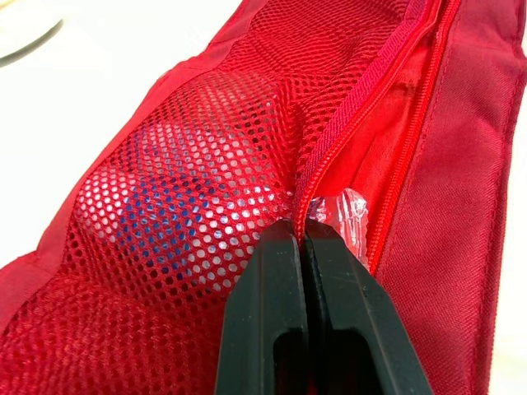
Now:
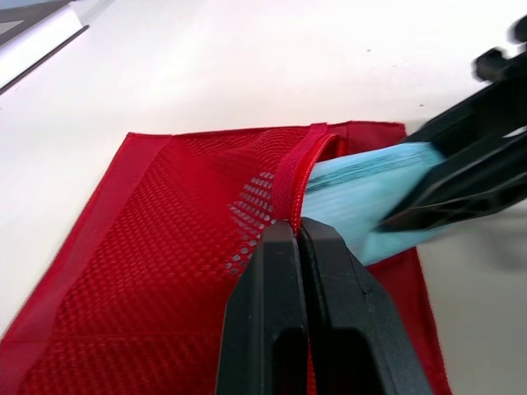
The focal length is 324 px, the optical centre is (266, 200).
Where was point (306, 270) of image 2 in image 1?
on the gripper
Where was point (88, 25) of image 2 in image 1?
out of view
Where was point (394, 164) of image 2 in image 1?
out of view
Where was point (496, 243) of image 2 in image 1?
out of view
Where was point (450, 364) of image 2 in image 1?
out of view
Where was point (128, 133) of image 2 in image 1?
out of view
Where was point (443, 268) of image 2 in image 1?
out of view
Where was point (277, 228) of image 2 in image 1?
on the gripper
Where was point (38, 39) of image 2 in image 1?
out of view
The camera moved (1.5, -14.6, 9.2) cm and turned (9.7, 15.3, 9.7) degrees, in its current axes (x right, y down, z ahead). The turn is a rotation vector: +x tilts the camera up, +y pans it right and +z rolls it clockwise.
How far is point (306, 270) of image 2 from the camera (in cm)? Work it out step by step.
Match in image 1: it moves with the camera, so can't triangulate
Depth ≈ 7.2 cm
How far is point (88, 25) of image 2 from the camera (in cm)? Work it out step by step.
Match in image 1: out of view, so can't triangulate
Depth ≈ 49.2 cm
